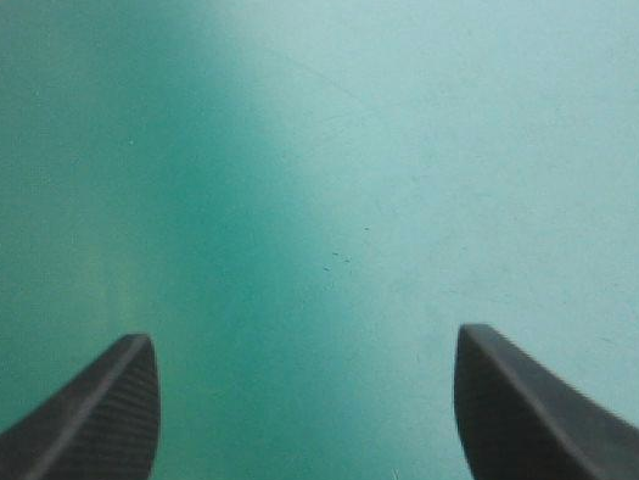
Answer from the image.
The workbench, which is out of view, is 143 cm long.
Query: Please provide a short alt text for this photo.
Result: A smooth teal-green surface with a few small specks, seen between two blurred gripper fingers.
Query: Is the camera closer to the spot at (x=105, y=386) than to the spot at (x=9, y=412)?
Result: yes
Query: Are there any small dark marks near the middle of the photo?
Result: Yes, there are.
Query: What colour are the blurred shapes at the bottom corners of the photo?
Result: Dark grey
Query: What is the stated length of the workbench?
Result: 143 cm
